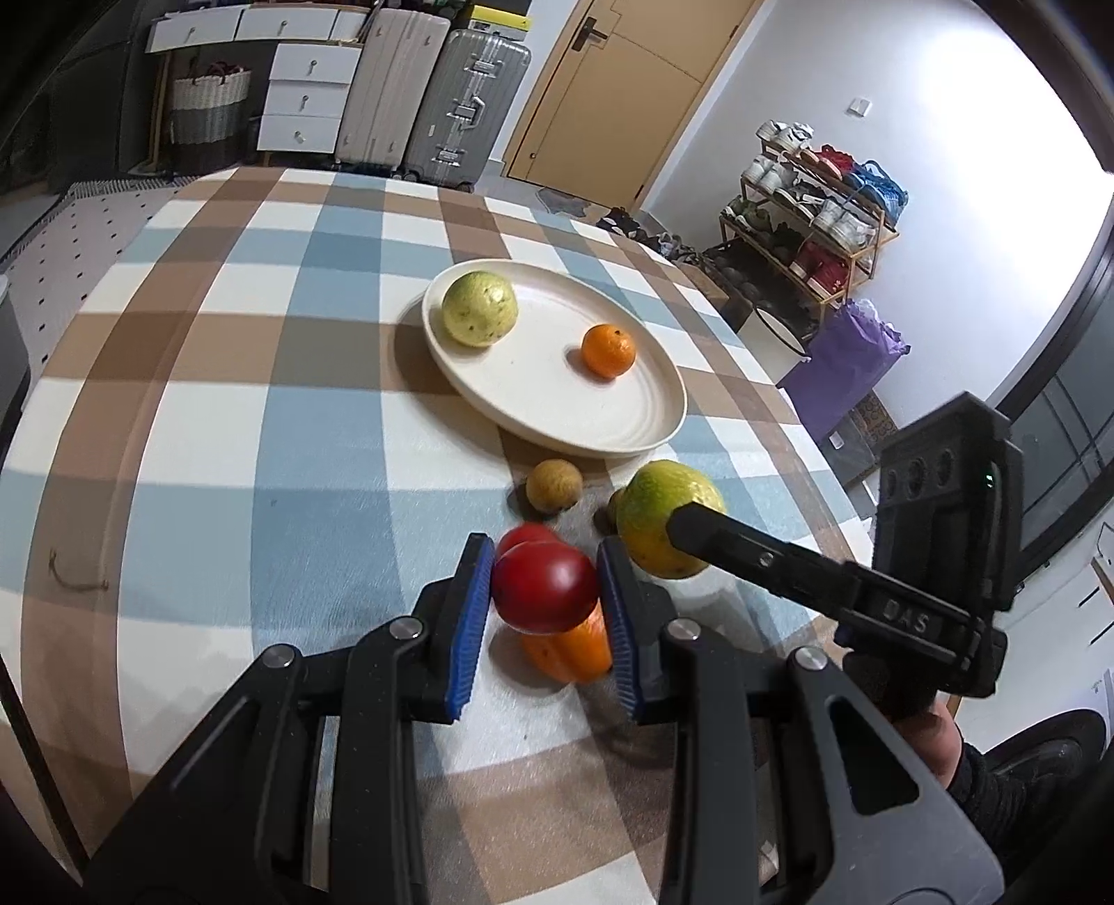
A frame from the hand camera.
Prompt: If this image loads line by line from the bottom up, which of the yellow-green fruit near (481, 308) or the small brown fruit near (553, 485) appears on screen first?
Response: the small brown fruit

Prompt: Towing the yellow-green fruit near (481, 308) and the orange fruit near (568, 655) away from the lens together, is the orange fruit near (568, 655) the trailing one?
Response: yes

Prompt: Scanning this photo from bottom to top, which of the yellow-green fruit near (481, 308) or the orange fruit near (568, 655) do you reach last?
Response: the yellow-green fruit

